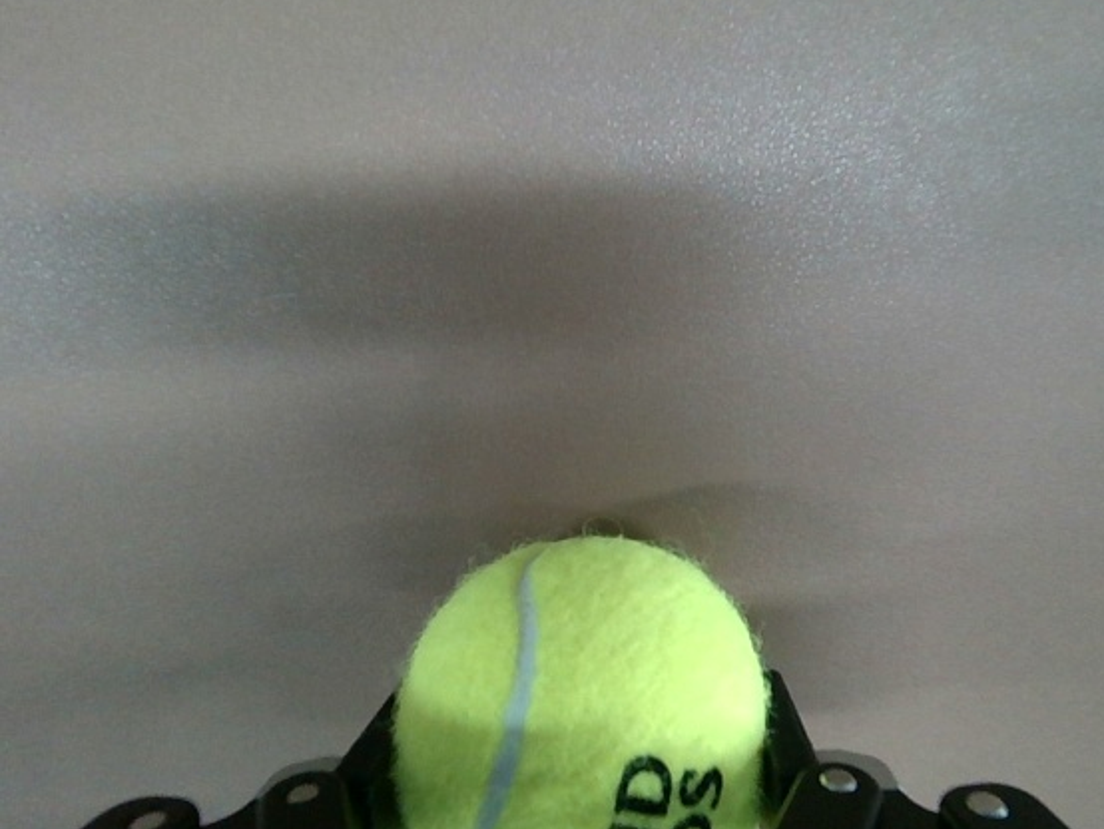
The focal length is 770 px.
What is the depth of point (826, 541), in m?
0.165
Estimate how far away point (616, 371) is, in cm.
15.5
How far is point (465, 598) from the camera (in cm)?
12.9
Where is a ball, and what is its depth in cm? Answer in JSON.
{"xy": [582, 704], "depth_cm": 11.0}
